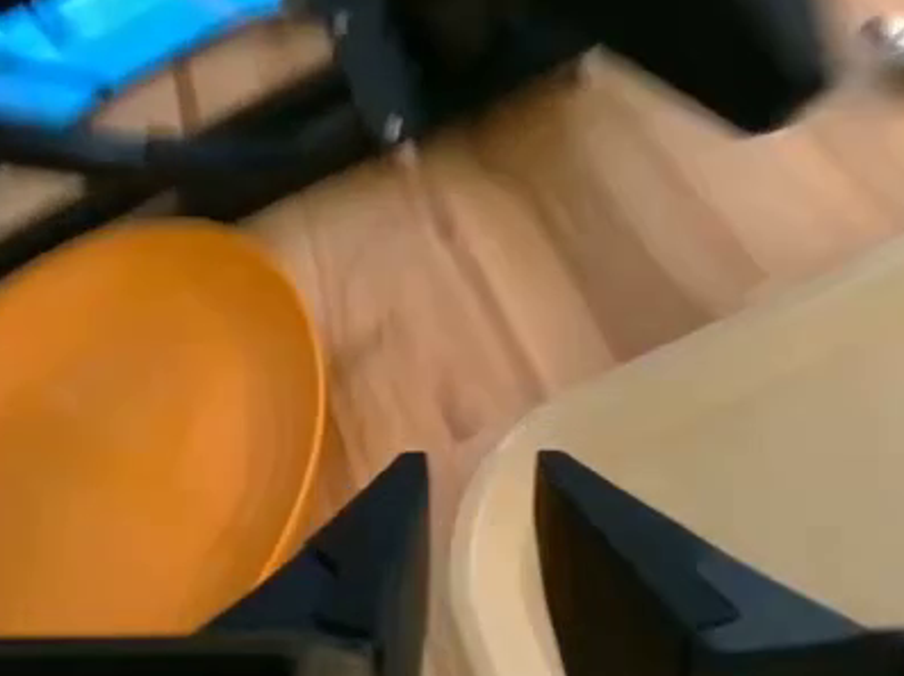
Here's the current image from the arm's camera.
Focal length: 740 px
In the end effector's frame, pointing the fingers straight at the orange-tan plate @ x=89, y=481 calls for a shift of 17.0 cm to the left and 12.6 cm down.
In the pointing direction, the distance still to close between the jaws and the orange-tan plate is 21.5 cm.
